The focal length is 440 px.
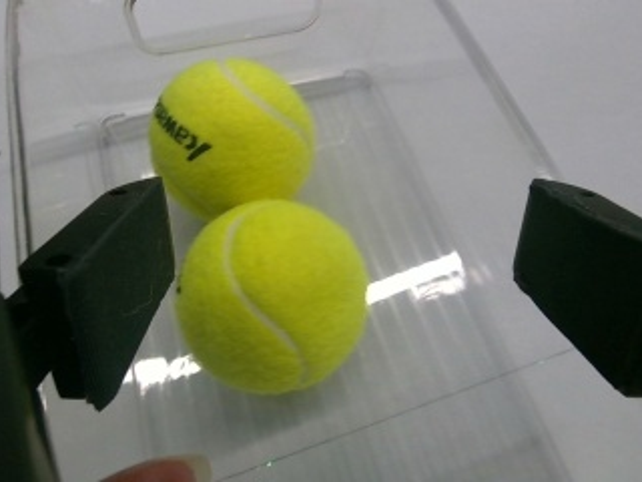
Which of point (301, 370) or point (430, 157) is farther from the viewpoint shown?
point (430, 157)

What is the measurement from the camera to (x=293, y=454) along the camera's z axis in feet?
0.534

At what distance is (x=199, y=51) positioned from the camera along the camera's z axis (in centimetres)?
24.9

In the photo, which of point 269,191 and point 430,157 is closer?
point 269,191

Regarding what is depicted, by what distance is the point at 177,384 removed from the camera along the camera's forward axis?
0.557 ft

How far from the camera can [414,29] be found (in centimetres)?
27.2

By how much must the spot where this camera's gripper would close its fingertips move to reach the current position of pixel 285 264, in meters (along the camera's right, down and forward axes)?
(-0.015, 0.012, 0.026)

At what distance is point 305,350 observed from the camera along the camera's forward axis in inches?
5.39

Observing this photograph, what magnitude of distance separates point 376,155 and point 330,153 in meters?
0.024

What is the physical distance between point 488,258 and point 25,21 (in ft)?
0.712

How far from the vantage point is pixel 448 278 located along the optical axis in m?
0.201

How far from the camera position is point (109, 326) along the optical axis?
0.246 feet

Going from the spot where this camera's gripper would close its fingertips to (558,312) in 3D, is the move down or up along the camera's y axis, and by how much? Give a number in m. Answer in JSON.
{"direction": "down", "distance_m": 0.019}

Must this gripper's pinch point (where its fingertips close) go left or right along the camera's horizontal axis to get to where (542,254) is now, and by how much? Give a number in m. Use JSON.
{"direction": "right", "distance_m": 0.043}

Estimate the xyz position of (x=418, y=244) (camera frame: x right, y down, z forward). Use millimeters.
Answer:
(46, 1, 207)

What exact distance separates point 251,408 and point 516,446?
0.105 m

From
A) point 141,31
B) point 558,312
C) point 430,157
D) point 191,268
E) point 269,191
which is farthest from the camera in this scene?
point 141,31

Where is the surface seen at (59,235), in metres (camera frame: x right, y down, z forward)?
(-0.045, -0.001, 0.075)

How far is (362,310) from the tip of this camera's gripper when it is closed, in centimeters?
5.3

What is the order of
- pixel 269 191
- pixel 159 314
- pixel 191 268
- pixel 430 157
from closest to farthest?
pixel 191 268 < pixel 269 191 < pixel 159 314 < pixel 430 157

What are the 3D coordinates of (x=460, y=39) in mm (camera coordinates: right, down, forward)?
(87, -126, 272)

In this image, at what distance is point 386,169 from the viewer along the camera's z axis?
224 millimetres

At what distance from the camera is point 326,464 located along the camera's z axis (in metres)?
0.162

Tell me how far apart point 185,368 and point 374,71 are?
0.622 ft

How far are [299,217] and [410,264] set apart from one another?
7.8 centimetres

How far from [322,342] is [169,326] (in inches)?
2.98

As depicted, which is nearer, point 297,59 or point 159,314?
point 159,314
